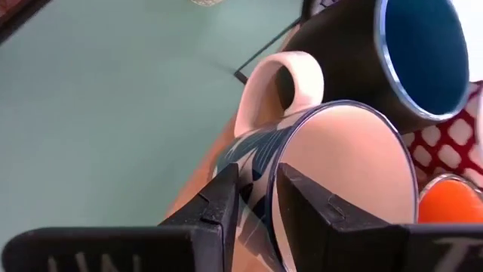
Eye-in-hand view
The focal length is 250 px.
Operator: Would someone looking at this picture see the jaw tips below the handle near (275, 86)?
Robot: yes
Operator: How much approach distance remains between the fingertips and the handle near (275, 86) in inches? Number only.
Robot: 1.7
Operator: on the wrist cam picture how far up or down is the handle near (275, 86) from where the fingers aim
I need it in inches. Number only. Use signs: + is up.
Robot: 1.3
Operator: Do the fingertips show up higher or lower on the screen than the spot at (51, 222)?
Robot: higher
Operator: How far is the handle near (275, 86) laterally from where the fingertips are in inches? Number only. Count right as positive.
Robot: 0.4
